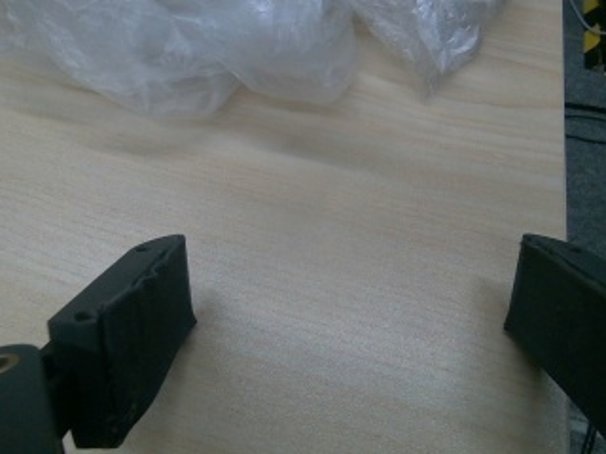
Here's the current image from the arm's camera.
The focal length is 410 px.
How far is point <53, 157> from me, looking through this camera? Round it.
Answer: 13 centimeters
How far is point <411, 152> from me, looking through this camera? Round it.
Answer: 13 centimeters
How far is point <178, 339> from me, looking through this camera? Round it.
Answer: 9 centimeters
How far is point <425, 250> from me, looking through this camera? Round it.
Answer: 12 centimeters
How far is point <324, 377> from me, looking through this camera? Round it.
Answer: 10 centimeters
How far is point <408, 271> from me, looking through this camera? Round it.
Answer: 12 centimeters
